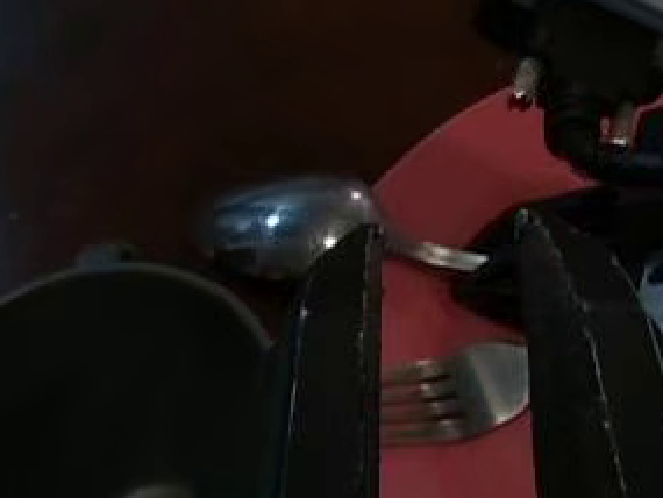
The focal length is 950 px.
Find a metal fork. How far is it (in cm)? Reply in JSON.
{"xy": [452, 399], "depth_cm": 25.7}
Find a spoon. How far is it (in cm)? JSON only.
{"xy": [266, 231], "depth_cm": 30.0}
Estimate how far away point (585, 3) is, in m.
0.18
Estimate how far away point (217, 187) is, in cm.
35.8
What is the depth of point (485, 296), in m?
0.28
